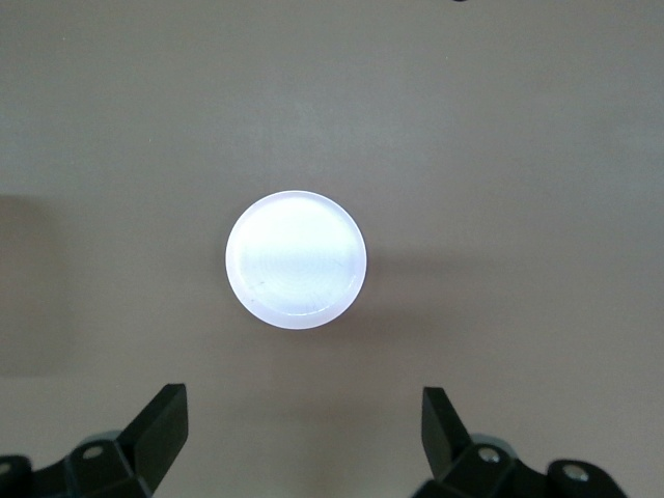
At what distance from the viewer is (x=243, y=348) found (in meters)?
0.565

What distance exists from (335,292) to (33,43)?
1.650 feet

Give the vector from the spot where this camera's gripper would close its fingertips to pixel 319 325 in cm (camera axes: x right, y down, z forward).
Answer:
(-1.0, 4.1, 37.7)

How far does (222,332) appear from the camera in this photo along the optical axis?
1.843 feet

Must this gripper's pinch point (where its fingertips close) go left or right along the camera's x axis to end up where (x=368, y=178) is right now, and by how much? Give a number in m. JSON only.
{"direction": "right", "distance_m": 0.056}

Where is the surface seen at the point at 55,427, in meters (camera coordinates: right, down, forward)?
(-0.410, 0.261, 0.584)

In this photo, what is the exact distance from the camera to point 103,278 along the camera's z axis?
552mm

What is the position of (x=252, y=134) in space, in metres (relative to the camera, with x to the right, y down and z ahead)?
(-0.107, -0.152, 0.523)

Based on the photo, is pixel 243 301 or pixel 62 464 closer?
pixel 62 464

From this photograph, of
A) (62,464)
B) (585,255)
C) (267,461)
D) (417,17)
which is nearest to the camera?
(62,464)

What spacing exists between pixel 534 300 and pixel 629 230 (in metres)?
0.155

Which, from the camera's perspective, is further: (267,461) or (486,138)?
(267,461)

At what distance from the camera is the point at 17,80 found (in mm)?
515

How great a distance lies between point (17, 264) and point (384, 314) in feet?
1.683

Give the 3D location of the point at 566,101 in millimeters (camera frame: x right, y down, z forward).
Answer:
(300, -193, 513)

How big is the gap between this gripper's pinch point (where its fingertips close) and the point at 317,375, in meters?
0.422

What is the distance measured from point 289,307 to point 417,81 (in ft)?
1.116

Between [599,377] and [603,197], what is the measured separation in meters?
0.254

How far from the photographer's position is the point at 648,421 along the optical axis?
1.884 ft

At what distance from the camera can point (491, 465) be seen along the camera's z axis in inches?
3.95

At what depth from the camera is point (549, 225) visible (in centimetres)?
53.7

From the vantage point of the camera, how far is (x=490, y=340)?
0.560 meters

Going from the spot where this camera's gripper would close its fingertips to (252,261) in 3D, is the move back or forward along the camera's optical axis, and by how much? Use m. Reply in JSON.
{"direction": "forward", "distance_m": 0.377}

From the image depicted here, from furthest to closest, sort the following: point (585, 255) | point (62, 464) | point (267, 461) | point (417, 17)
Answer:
point (267, 461)
point (585, 255)
point (417, 17)
point (62, 464)

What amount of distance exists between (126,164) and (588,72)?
2.010ft

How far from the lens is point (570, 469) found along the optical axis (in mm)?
97

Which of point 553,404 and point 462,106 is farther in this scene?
point 553,404
